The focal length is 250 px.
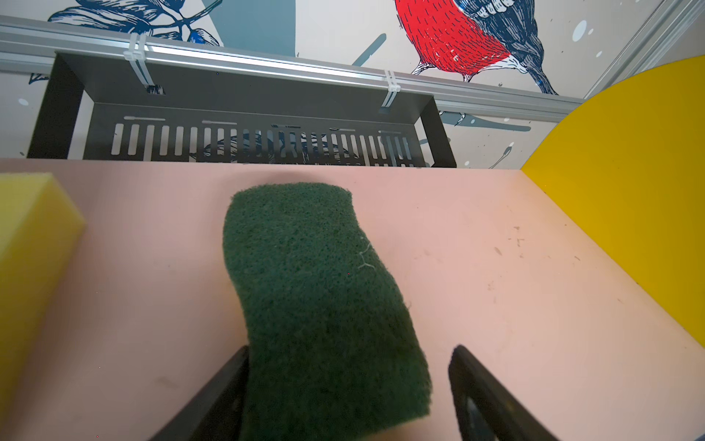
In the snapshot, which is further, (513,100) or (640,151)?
(513,100)

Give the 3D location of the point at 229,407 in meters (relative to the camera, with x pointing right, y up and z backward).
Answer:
(-0.037, -0.055, -0.076)

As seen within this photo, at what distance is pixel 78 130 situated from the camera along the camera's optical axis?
249mm

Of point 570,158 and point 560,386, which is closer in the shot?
point 560,386

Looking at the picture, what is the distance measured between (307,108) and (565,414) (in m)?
0.341

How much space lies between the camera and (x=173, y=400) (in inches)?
3.52

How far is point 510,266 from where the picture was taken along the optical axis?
6.69 inches

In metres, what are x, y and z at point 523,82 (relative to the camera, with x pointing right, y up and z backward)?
(0.305, 0.220, -0.438)

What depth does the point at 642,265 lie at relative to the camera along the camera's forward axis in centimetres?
18.4

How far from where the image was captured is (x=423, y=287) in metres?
0.144

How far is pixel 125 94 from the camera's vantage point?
26.1 centimetres

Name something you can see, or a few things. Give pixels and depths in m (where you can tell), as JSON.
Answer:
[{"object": "black slotted metal tray", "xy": [244, 111], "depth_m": 0.310}, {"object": "yellow sponge", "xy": [31, 247]}]

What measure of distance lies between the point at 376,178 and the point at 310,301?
0.410 ft

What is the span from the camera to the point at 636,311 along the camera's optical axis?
0.168m

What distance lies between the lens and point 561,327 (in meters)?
0.146

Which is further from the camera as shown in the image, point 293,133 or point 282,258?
point 293,133

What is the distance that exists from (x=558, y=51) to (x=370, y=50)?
1.077 feet

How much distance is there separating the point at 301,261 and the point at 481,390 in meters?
0.077
